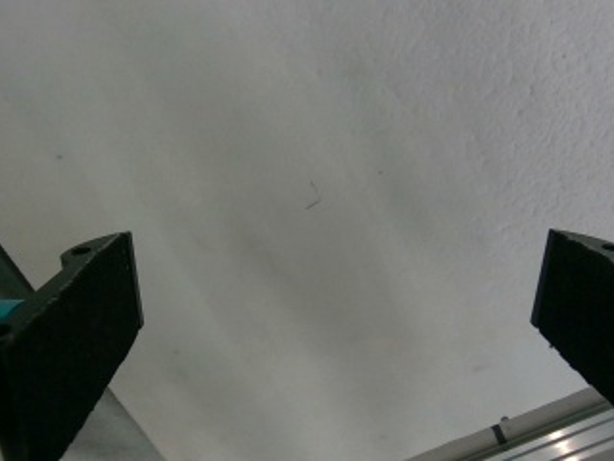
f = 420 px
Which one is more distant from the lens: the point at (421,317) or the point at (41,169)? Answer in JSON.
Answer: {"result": "point at (421,317)"}
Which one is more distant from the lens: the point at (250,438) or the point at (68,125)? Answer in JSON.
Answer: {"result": "point at (250,438)"}
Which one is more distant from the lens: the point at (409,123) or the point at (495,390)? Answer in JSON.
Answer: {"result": "point at (495,390)"}
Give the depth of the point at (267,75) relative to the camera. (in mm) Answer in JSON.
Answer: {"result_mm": 121}
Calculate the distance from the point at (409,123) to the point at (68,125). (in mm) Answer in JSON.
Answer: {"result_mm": 103}
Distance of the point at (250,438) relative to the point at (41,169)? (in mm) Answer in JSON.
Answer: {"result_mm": 121}
